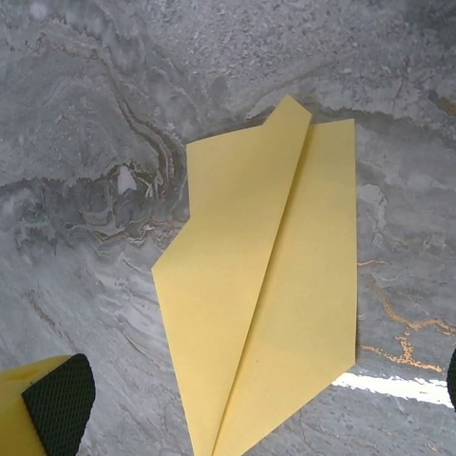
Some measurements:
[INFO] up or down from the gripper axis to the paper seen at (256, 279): Down
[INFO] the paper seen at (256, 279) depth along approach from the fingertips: 8.0 centimeters
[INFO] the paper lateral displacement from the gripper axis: Left by 0.6 centimeters
